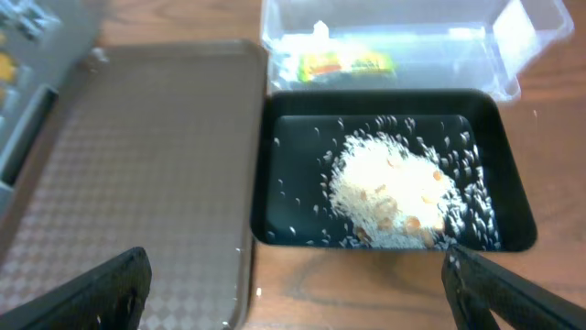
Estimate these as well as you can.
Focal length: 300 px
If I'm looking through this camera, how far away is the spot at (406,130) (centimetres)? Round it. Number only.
37
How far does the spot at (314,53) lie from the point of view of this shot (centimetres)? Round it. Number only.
37
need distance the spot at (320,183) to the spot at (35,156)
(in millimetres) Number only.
374
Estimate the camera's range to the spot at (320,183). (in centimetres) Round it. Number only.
35
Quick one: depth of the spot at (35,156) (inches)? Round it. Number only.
15
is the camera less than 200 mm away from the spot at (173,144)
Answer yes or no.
no
